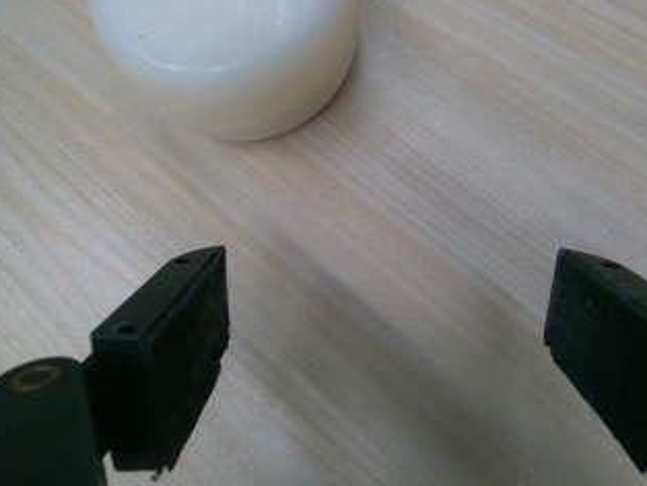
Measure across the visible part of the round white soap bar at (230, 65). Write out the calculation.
True size: about 5.3 cm
Endpoints: (122, 65), (347, 65)
Size in the image = 347 - 122 = 225 px
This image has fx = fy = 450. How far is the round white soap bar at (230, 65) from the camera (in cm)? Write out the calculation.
Distance = focal length * true size / size in the image = 450 * 5.3 / 225 = 10.6 cm
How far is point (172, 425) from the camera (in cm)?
6.8
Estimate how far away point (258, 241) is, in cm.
12.6
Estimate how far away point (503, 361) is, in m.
0.115
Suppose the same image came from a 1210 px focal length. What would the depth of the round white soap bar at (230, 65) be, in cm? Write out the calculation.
Distance = focal length * true size / size in the image = 1210 * 5.3 / 225 = 28.5 cm
